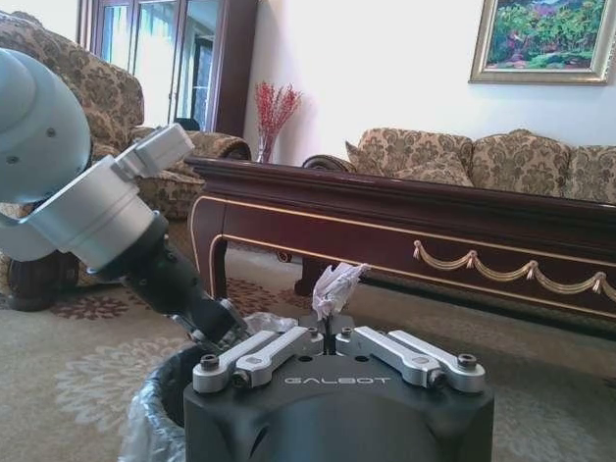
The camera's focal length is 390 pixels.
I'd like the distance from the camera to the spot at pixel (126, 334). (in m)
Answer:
1.05
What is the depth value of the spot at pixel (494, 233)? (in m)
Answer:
0.76
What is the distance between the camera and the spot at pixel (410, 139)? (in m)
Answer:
2.56
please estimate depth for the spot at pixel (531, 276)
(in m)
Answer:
0.74
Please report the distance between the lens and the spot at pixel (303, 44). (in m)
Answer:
3.14
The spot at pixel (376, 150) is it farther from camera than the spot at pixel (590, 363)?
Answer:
yes
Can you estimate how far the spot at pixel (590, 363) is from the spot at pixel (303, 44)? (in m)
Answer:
2.87
